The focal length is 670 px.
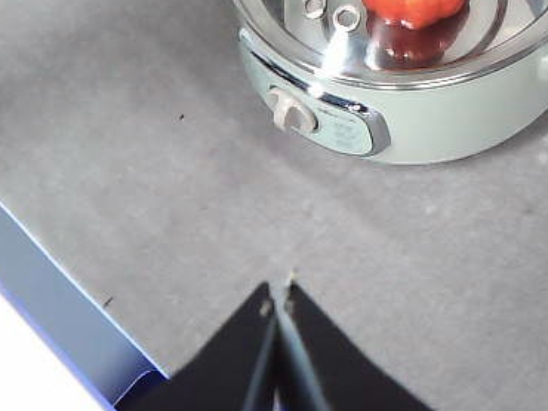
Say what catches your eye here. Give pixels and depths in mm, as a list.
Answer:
- pot [445, 113]: 392 mm

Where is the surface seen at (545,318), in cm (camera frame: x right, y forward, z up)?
(17.9, 44.5, -7.4)

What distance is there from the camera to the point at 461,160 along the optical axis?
489 mm

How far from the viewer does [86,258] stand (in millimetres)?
524

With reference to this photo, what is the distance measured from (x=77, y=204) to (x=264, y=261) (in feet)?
0.536

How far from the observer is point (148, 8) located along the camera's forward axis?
0.587 metres

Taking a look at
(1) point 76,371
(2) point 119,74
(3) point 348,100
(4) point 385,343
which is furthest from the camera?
(2) point 119,74

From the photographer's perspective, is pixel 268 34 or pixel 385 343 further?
pixel 385 343

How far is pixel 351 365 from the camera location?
3.82 inches

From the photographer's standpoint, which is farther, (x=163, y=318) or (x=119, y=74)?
(x=119, y=74)

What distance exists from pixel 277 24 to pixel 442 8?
0.376 ft

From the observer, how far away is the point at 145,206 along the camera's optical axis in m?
0.528

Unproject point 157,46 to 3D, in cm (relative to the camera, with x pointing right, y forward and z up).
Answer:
(-10.1, 57.3, 13.8)

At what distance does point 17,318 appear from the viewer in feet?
1.691

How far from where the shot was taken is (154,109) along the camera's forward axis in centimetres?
55.5

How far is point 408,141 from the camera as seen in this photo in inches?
16.76

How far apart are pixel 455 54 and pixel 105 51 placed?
29.9 cm

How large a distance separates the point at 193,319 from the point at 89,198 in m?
0.135
